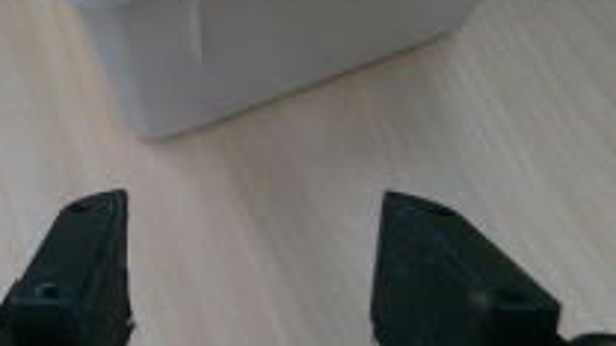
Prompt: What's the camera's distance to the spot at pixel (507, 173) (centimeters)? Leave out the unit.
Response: 28.0

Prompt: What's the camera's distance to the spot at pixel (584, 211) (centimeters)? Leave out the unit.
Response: 27.9

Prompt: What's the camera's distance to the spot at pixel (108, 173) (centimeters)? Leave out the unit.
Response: 25.5

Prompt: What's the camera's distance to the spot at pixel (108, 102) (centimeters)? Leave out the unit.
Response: 26.6

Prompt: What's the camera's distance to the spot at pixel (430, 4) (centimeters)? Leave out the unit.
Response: 25.5

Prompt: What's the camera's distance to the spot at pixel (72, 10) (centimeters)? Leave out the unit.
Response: 27.8

